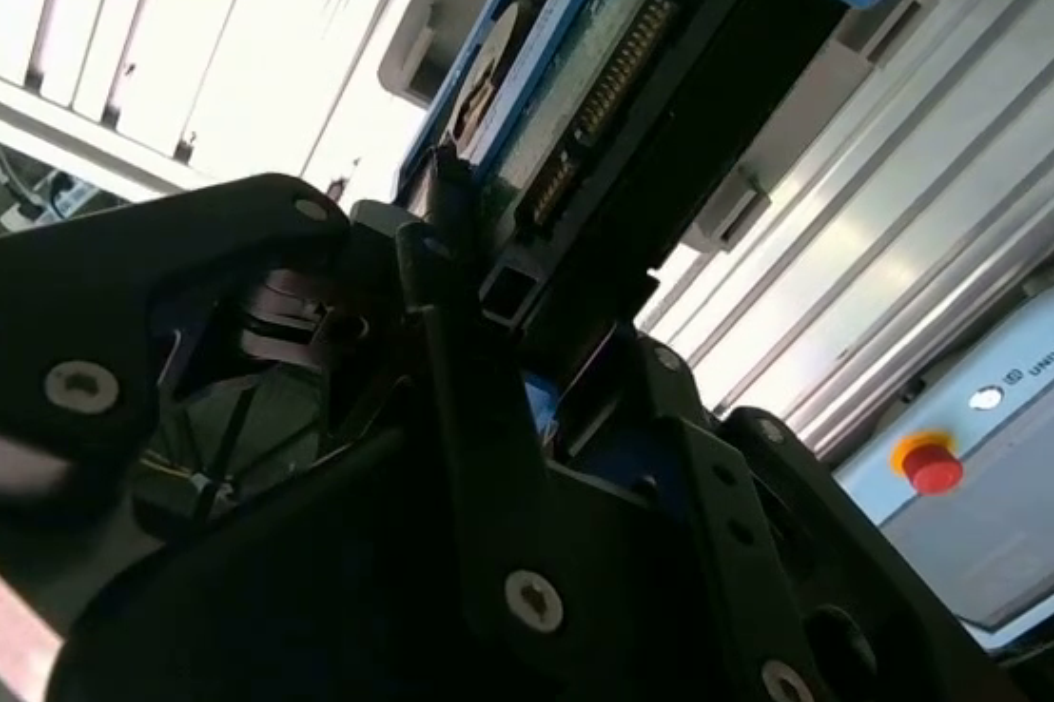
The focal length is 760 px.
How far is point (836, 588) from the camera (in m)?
0.097
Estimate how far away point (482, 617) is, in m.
0.061
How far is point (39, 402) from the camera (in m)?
0.064
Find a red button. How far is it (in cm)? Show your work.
Location: (931, 468)
Endpoints: (919, 445), (946, 491)
Apparent span = sqrt((946 - 919)^2 + (491 - 445)^2) = 53 px
Actual span: about 3.0 cm
Distance from the camera = focal length * actual span / apparent span = 760 * 3.0 / 53 = 43.0 cm
